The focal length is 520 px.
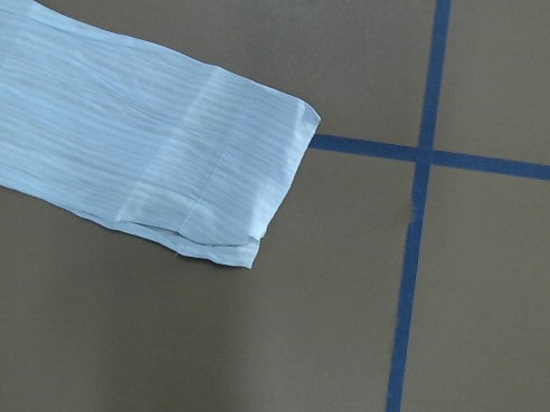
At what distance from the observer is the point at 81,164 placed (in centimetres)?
33.9

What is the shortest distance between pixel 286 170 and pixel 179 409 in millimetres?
170

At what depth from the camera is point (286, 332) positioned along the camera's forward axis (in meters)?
0.337

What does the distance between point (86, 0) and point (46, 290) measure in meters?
0.191

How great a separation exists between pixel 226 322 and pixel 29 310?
12.6 cm

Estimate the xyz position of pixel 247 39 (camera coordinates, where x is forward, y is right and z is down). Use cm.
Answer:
(34.2, -1.8, -10.9)

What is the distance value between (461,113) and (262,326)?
7.59 inches

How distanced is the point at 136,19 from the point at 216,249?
0.159m

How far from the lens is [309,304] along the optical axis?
1.107 ft

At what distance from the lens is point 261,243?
33.9 centimetres

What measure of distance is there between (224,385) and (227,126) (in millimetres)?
169

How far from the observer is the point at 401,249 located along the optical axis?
13.29 inches

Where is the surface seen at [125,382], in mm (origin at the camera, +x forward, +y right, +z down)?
(336, -96, 114)

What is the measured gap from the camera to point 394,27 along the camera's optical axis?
1.121 ft

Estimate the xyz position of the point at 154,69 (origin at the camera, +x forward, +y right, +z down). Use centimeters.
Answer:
(34.2, -7.8, -8.9)

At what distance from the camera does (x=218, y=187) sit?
336 mm

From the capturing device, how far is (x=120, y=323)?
1.108ft

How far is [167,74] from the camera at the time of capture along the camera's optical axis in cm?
34.2
